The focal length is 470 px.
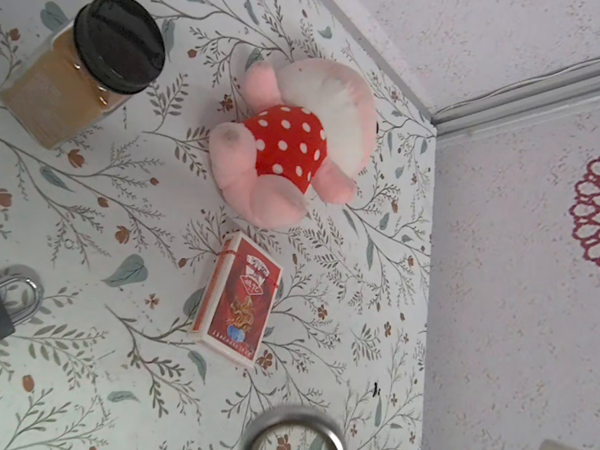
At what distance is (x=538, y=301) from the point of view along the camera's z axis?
62.7 centimetres

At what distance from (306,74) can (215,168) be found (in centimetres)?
12.0

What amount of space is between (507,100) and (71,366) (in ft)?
2.21

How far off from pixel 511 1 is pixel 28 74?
21.75 inches

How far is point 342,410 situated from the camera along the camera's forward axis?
0.49 meters

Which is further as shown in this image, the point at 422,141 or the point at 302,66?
the point at 422,141

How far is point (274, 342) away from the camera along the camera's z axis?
1.398 ft

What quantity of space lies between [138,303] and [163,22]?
0.688 ft

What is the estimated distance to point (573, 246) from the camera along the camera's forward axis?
2.035 ft

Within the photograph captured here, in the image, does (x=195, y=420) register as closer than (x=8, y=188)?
No

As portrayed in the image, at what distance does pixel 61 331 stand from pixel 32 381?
0.102ft

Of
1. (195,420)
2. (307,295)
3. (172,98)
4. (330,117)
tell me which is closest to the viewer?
(195,420)

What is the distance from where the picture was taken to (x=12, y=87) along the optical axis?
0.26 metres

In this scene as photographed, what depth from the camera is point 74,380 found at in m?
0.29

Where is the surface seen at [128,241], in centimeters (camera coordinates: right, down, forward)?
(-12.3, 1.2, 33.2)

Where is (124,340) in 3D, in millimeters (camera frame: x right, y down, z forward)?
(-122, 75, 320)

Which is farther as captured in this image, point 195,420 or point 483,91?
point 483,91

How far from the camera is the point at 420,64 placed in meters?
0.70

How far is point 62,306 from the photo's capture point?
0.29 m

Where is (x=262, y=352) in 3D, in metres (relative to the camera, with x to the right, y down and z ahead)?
(-0.036, 0.106, 0.414)

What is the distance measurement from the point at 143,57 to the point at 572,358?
1.916ft

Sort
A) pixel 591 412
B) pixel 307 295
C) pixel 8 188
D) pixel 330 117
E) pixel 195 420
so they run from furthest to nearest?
pixel 591 412
pixel 307 295
pixel 330 117
pixel 195 420
pixel 8 188

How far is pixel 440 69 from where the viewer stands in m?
0.71
